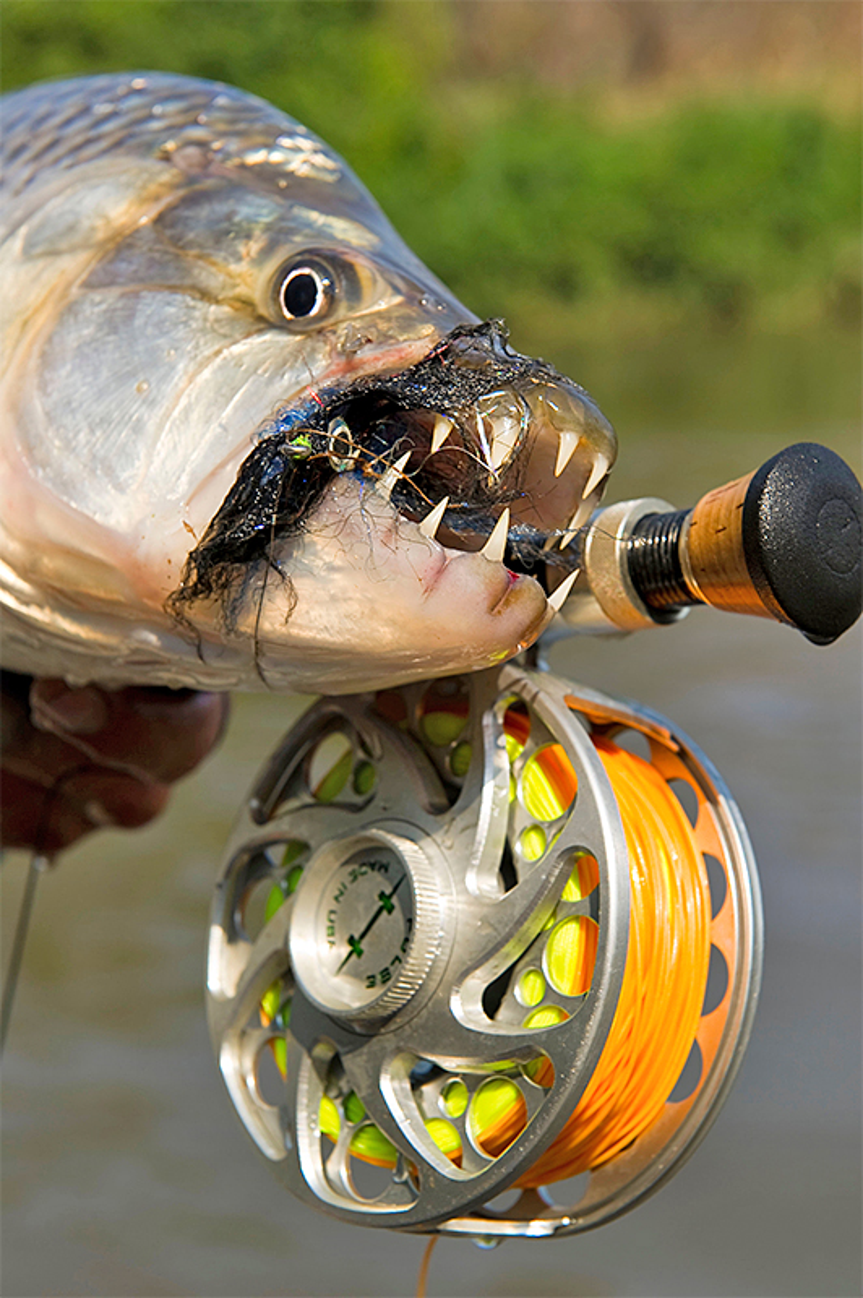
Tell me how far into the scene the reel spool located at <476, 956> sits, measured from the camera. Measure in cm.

37.3 cm.

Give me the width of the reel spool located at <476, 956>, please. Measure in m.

0.102 m.

